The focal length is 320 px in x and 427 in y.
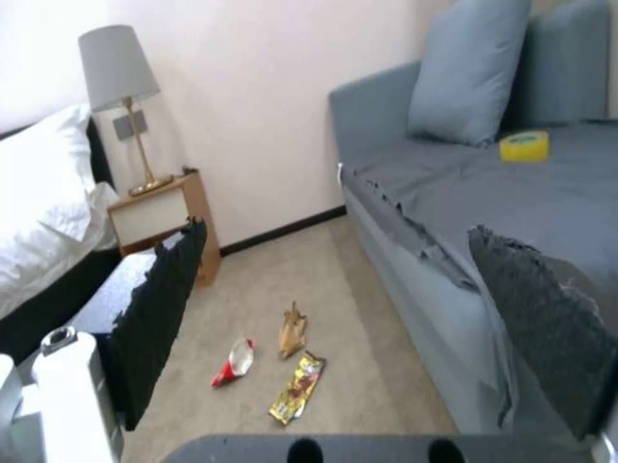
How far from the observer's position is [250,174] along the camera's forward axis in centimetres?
190.9

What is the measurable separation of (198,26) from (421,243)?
162.6 cm

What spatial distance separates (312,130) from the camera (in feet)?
6.168

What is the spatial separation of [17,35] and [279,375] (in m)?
1.978

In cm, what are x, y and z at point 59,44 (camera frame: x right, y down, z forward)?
(-136.6, -77.3, 169.2)

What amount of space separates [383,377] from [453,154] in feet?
2.104

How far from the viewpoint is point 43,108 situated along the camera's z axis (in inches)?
69.08

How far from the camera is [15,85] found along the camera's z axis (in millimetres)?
1718

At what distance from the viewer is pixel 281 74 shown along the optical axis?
1.806m

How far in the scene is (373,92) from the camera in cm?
169.4

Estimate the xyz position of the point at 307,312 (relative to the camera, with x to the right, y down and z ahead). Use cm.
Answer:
(-0.9, 23.2, 122.1)

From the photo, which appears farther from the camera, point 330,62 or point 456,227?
point 330,62

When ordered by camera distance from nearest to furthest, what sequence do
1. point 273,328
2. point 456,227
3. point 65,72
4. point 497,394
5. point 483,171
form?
point 497,394, point 456,227, point 483,171, point 273,328, point 65,72

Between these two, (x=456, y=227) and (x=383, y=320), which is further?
(x=383, y=320)

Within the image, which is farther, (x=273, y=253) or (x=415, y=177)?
(x=273, y=253)

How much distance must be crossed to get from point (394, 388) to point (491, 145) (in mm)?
728

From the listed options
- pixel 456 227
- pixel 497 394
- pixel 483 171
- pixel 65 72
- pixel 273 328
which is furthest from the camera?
pixel 65 72

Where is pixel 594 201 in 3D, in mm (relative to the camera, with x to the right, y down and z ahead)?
(547, -45, 596)

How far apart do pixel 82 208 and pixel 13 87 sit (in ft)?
3.190

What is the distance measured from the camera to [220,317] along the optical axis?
135.9 cm

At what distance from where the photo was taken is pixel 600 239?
0.496 m

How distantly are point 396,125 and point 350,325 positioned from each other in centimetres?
98.3

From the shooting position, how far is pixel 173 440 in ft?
2.861
